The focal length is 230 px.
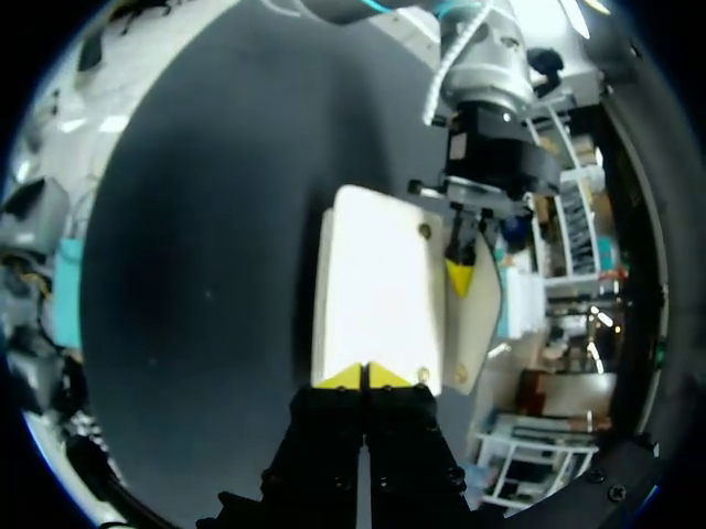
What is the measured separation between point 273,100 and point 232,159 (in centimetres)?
10.5

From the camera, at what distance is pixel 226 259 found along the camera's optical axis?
18.0cm

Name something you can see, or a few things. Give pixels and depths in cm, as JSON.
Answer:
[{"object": "bag", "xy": [375, 291], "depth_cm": 20.1}]

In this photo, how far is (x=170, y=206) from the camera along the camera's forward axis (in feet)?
0.47

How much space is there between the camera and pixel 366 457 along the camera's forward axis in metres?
0.25

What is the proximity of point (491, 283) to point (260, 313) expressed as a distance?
0.21m

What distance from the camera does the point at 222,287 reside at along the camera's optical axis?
0.574 feet

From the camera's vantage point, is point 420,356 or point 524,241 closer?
point 420,356

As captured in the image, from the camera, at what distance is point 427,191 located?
0.19 metres

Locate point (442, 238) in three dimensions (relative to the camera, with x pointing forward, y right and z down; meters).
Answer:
(0.254, 0.091, -0.040)

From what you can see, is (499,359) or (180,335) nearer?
(180,335)

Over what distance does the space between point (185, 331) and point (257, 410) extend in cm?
9.9

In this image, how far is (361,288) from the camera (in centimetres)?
19.5

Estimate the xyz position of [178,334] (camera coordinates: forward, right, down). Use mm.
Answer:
(143, -152, 50)

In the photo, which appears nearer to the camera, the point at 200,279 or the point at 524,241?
the point at 200,279

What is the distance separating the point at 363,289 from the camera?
0.643ft

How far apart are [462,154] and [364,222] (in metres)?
0.11

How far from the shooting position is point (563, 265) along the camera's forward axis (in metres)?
2.06
